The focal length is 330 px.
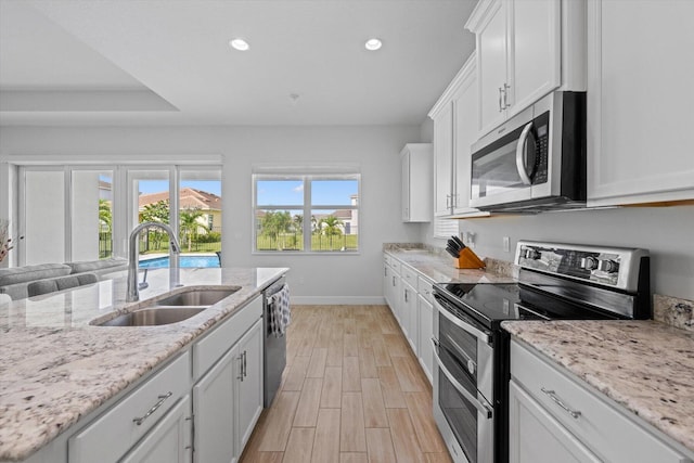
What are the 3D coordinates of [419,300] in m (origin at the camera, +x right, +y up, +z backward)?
(0.60, -0.58, -2.79)

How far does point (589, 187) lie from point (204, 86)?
3.95 metres

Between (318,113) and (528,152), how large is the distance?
148 inches

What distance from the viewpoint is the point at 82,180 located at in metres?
5.41

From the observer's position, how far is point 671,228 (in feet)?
4.02

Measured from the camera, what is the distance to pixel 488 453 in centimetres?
128

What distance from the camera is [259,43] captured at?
299cm

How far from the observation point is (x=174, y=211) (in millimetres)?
5496

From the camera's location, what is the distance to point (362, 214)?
536 centimetres

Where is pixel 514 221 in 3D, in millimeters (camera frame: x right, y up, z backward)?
(1241, 72, -2477)

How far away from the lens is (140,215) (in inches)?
217

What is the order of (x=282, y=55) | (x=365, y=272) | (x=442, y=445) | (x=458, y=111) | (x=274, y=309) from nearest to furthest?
(x=442, y=445) → (x=274, y=309) → (x=458, y=111) → (x=282, y=55) → (x=365, y=272)

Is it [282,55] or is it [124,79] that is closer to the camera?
[282,55]

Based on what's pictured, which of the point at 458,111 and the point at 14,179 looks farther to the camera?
the point at 14,179

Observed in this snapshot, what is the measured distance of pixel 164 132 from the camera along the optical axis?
5.31 metres

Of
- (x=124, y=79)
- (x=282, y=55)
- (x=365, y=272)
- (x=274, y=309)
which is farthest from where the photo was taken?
(x=365, y=272)

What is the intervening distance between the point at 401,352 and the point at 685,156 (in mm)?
2802

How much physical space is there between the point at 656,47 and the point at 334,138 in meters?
4.56

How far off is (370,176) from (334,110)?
1.19 meters

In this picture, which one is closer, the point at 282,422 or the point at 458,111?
the point at 282,422

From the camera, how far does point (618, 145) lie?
112 cm

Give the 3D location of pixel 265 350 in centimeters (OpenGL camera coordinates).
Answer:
(-52, -76, -212)

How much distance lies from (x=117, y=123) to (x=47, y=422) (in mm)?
5764
